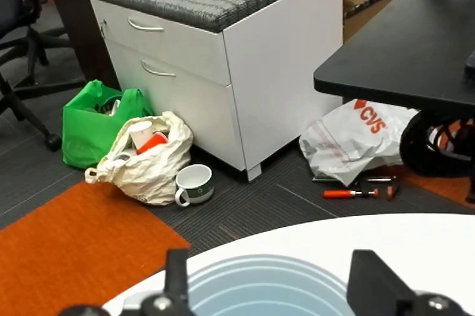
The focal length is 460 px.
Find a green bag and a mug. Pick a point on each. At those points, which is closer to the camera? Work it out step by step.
Green bag: at (83, 138), depth ≈ 161.0 cm
Mug: at (199, 194), depth ≈ 141.2 cm
Comparison: 141.2 < 161.0
Closer to the camera: mug
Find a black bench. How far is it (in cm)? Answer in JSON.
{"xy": [400, 69], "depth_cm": 47.2}
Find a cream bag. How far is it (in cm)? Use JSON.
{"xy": [150, 172], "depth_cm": 140.8}
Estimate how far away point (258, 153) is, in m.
1.415
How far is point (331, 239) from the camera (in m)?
0.342
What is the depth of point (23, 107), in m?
1.886
